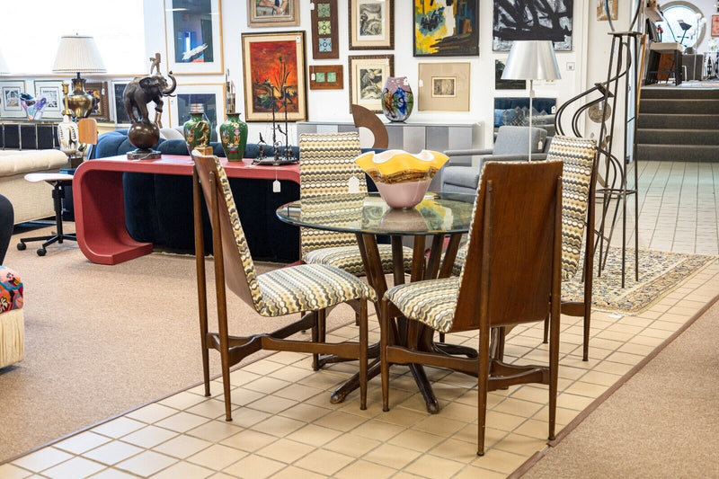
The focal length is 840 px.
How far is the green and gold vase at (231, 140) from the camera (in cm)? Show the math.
Endpoints: (233, 112), (233, 161)
True size ≈ 33.9 cm
Size in the image = 161 - 112 = 49 px
Depth = focal length · true size / size in the image = 840 · 33.9 / 49 = 581.1 cm
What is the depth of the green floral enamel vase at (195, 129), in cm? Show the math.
Endpoints: (191, 105), (204, 147)
True size ≈ 31.1 cm
Size in the image = √((204 - 191)² + (147 - 105)²) = 44 px
Depth = focal length · true size / size in the image = 840 · 31.1 / 44 = 593.7 cm
